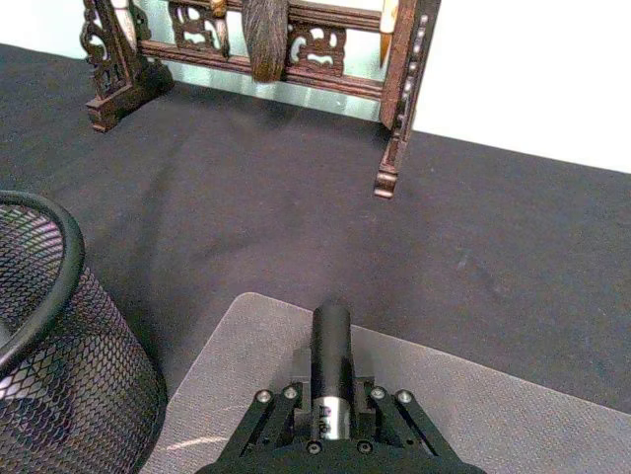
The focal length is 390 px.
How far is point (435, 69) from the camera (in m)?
0.31
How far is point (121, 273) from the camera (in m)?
0.23
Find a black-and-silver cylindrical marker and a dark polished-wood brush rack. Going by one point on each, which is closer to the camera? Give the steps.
Black-and-silver cylindrical marker: at (331, 359), depth ~ 15.0 cm
Dark polished-wood brush rack: at (128, 79), depth ~ 34.5 cm
Compare the depths: 15.0 < 34.5
Closer to the camera: black-and-silver cylindrical marker
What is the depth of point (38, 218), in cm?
13.1
